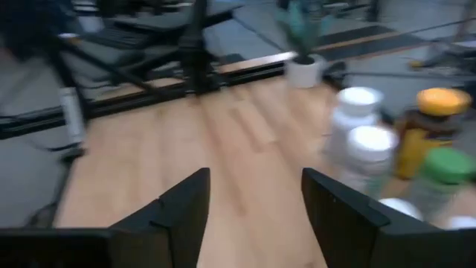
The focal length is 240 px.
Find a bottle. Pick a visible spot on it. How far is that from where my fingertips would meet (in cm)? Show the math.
Where the fingertips would meet: at (260, 176), depth ≈ 10.9 cm
Bottle: at (428, 125), depth ≈ 32.8 cm
Ahead = object depth − fingertip depth = 32.8 − 10.9 = 21.9 cm
Right of the fingertips ≈ 25.4 cm
Down from the fingertips ≈ -3.3 cm
Straight-line distance = √(ahead² + right² + down²) = √(21.9² + 25.4² + (-3.3)²) = 33.7 cm
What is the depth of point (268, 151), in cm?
53.2
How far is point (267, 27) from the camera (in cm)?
397.6
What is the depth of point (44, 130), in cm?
69.0
